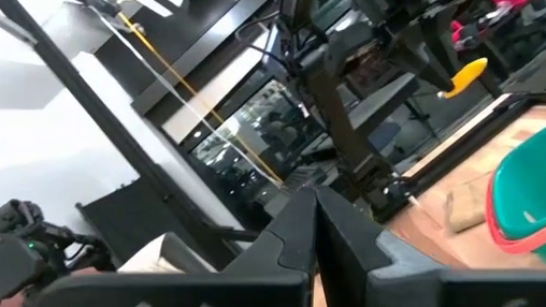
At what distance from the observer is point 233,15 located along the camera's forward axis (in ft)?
12.334

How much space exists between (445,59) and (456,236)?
305 millimetres

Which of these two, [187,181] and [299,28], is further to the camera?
[187,181]

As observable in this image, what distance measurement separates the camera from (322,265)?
0.304 feet

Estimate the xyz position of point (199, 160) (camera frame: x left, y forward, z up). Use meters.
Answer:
(0.877, 4.227, -0.080)

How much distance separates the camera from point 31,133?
3423mm

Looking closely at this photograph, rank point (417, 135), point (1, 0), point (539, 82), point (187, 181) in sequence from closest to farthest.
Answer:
point (1, 0)
point (539, 82)
point (417, 135)
point (187, 181)

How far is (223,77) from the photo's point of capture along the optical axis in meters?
3.943

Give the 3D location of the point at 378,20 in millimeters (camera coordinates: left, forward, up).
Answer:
(-106, 340, 133)

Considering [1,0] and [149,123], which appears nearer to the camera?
[1,0]

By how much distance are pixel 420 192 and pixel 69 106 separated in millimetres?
4022

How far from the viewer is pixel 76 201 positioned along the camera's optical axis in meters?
3.378

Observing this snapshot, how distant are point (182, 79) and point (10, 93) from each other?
5.246 ft

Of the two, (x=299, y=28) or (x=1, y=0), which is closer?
(x=299, y=28)

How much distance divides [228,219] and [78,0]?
2695 mm

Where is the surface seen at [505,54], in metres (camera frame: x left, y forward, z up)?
(-2.474, 3.561, 1.056)

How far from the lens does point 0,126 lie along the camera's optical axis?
3264 mm

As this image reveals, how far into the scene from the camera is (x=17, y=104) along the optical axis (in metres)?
3.391

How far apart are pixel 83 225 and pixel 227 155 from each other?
1.639m

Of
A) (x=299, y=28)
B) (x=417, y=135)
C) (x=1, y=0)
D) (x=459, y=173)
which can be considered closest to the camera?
(x=299, y=28)

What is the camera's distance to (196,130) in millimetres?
4171

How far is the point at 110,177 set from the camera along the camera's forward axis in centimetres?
370.8

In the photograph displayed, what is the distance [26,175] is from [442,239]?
3640mm
